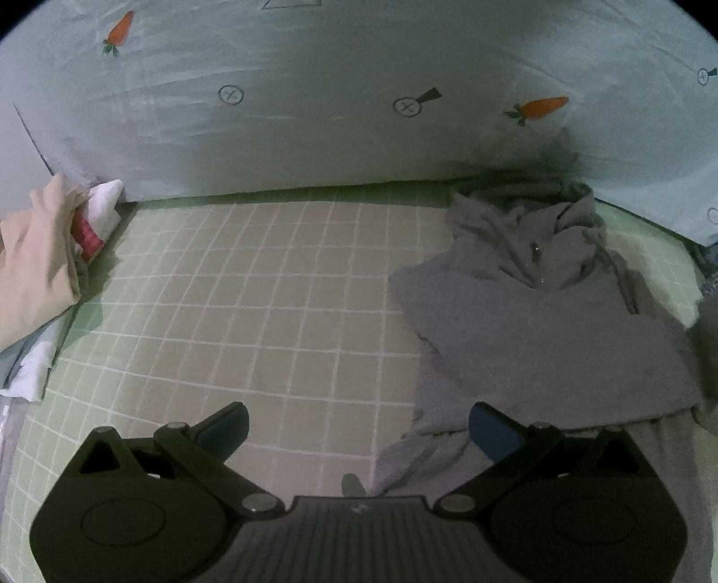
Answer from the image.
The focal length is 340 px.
The distance from the camera to the carrot-print quilt at pixel (341, 112) is 30.3cm.
The straight-line distance between the green checked sheet at pixel (251, 314) and the carrot-print quilt at pixel (341, 112) is 23.2cm.
Relative to the camera, the grey hoodie at pixel (539, 323) sits at a depth of 29.5cm.
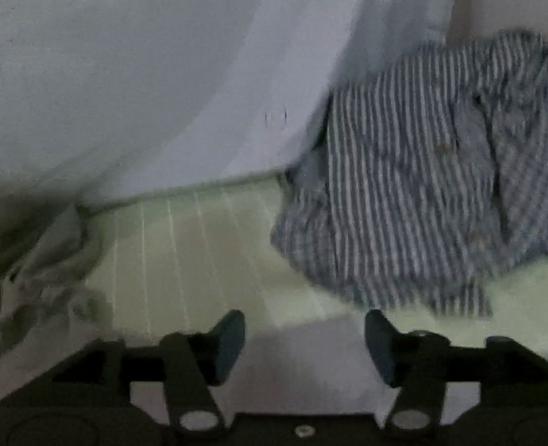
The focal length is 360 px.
The distance from the camera to pixel (25, 114) is 29.4cm.
The straight-line distance between pixel (25, 114) and pixel (172, 190) is 21.4cm.
Relative to the camera, pixel (499, 213) sits at a depth of 26.5cm.
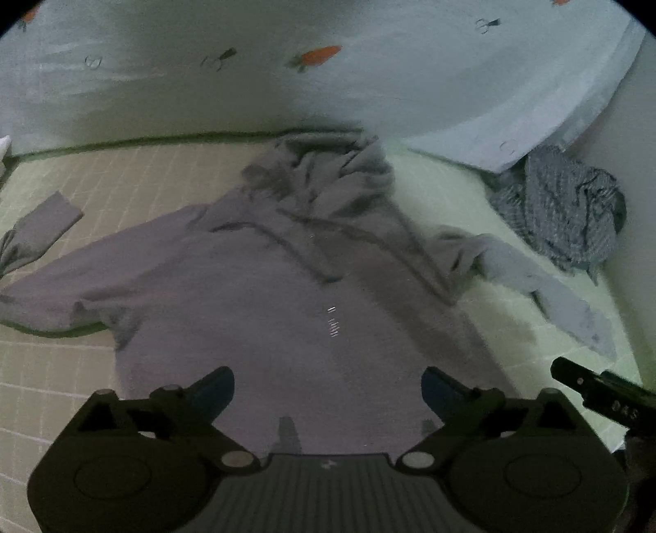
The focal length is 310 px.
The distance from the camera to the grey hoodie at pixel (254, 295) is 27.8cm.
The straight-line distance between the grey hoodie at pixel (254, 295) and pixel (146, 194) is 22.8cm.
Relative to the camera, pixel (252, 252) sits at a depth of 30.1cm.
